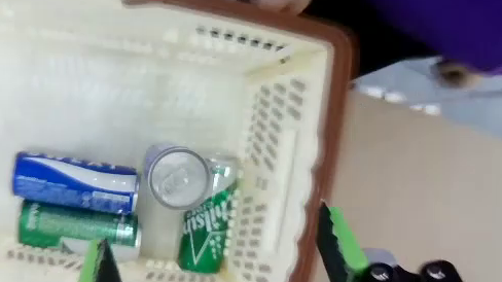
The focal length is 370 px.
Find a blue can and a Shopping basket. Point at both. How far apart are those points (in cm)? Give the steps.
Blue can: at (73, 178), depth ≈ 35.9 cm
Shopping basket: at (334, 136), depth ≈ 24.0 cm
Offset across the image ≈ 22.1 cm
Depth offset = 35.9 - 24.0 = 11.9 cm
Total distance = sqrt(offset across the image^2 + depth offset^2) = sqrt(22.1^2 + 11.9^2) = 25.1 cm
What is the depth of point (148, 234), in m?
0.422
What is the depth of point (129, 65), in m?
0.411
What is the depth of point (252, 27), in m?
0.240
